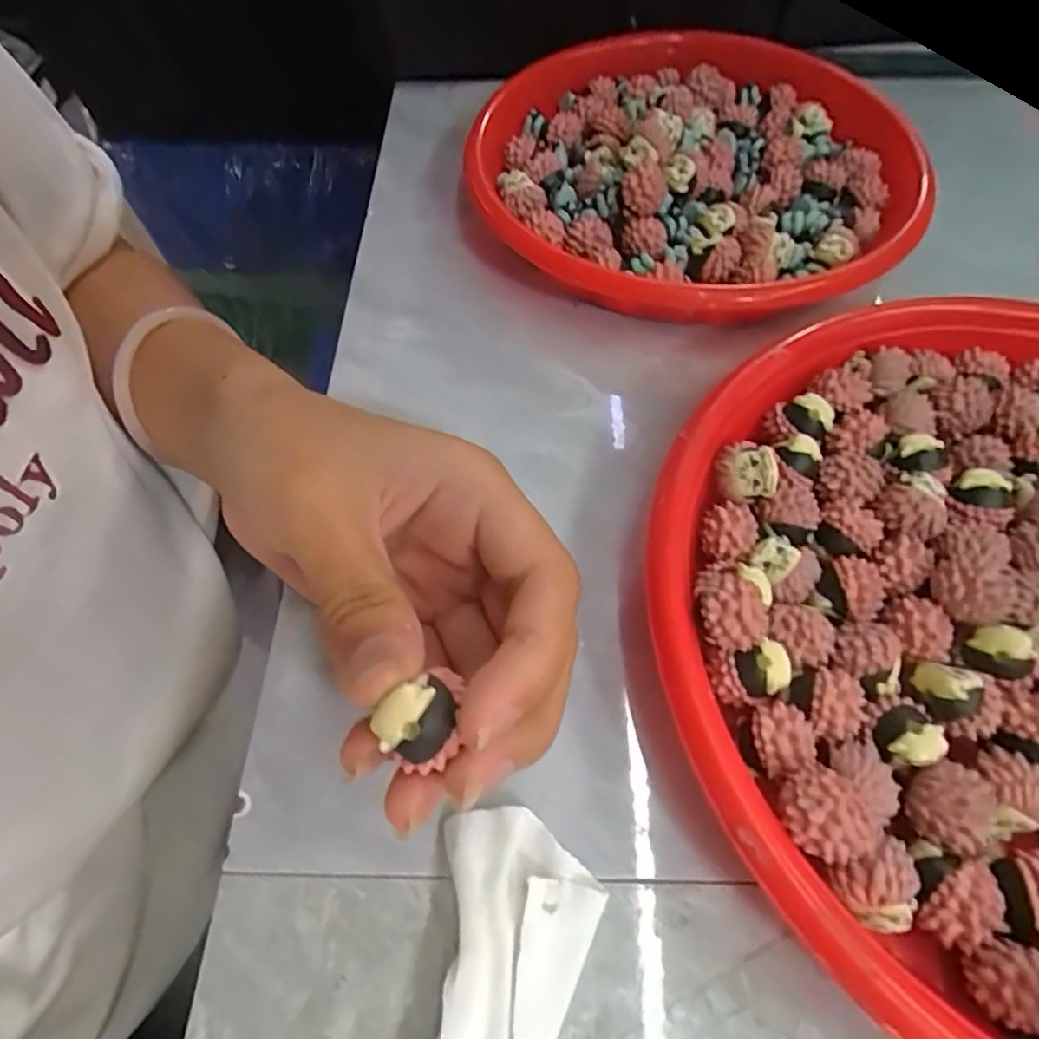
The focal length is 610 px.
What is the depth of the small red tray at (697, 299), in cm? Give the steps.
Opposite edges: (461, 177), (935, 177)
True size ≈ 21.5 cm
Size in the image = 935 - 461 = 474 px
Distance from the camera = focal length × true size / size in the image = 610 × 21.5 / 474 = 27.7 cm
